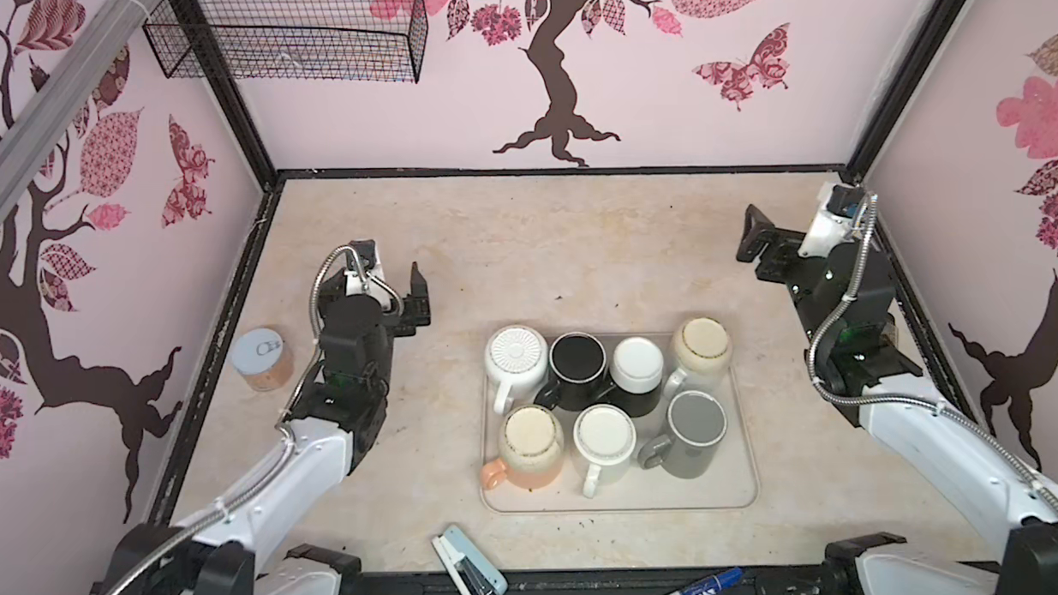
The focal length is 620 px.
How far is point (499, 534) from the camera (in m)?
0.815
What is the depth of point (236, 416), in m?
0.916
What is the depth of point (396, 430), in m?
0.901
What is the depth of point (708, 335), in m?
0.903
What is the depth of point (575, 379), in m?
0.846
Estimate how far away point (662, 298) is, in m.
1.054
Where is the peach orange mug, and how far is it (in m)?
(532, 436), 0.801 m
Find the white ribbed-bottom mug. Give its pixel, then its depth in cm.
(517, 357), 88.0 cm
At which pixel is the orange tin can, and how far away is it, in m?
(260, 356), 0.919 m
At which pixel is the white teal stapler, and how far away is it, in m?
(477, 579), 0.761 m
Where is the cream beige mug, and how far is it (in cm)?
(701, 345), 88.9 cm
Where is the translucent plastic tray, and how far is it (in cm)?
(730, 481), 85.5 cm
